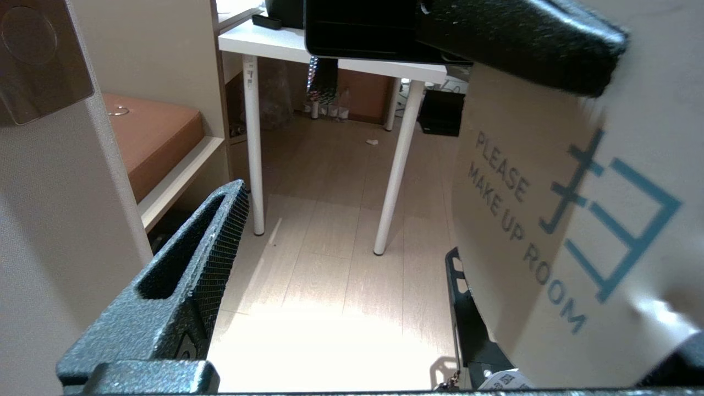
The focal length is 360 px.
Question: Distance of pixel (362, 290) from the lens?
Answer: roughly 1283 mm

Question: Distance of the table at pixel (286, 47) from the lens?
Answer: roughly 906 mm

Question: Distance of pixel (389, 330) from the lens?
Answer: roughly 1175 mm

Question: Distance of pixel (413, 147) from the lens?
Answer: roughly 2159 mm

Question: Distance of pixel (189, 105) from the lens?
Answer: roughly 1048 mm

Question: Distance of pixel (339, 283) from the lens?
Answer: roughly 1287 mm

